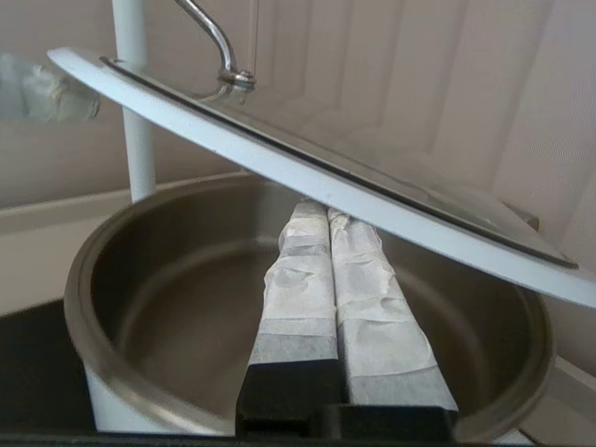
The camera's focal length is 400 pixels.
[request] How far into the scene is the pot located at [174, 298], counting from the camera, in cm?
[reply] 37.7cm.
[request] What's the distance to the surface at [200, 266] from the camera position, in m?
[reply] 0.411m.
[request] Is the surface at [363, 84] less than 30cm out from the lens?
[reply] No.
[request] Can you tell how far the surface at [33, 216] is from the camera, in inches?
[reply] 19.5in.
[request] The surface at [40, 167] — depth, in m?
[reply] 0.534m.
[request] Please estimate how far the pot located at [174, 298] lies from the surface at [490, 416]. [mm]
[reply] 283mm.
